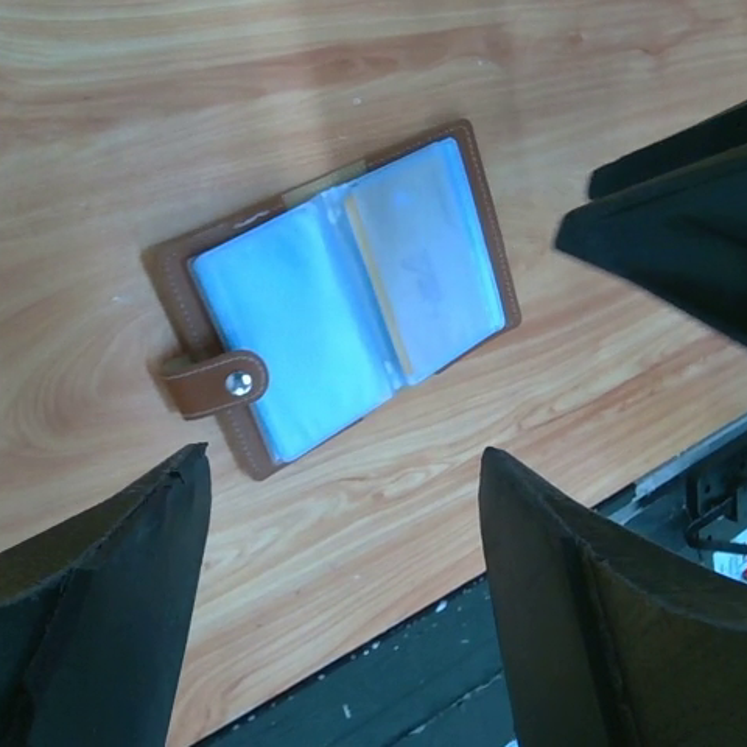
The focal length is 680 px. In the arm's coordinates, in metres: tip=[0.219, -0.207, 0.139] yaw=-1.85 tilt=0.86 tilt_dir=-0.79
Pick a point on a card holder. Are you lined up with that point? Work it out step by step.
Card holder: pixel (335, 291)
Spot straight below the gripper: (191, 380)
Offset right in the image ≈ 0.063 m
Offset up in the image ≈ 0.032 m
Image right, in the arm's axes = (cos(yaw), sin(yaw)) = (cos(-1.85), sin(-1.85)) = (-0.276, -0.961)
Image up, in the arm's axes = (-sin(yaw), cos(yaw)) = (0.961, -0.276)
Move = offset right * image right + offset up * image up = 0.063 * (-0.276, -0.961) + 0.032 * (0.961, -0.276) = (0.013, -0.069) m
Target = tip + move = (0.219, -0.207) + (0.013, -0.069) = (0.232, -0.276) m
Length of the move = sqrt(0.013^2 + (-0.069)^2) = 0.070 m
Lined up (within 0.02 m)? 0.070 >= 0.02, so no
